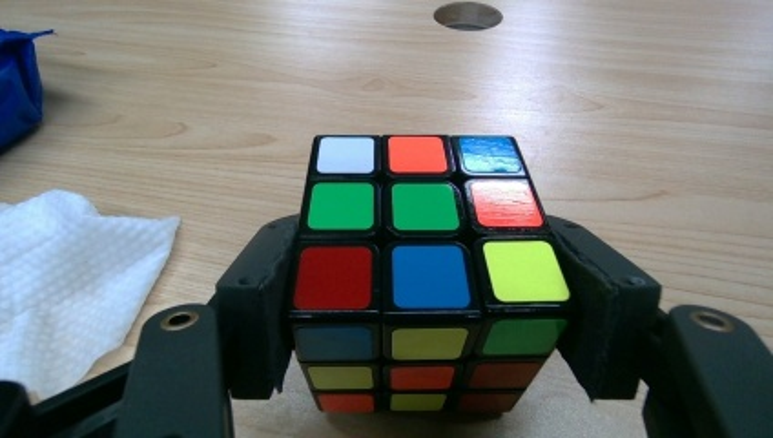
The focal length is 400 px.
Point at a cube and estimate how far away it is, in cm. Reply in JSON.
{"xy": [427, 274], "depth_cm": 7.2}
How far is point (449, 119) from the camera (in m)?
0.209
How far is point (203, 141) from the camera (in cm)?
20.2
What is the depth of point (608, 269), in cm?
6.9
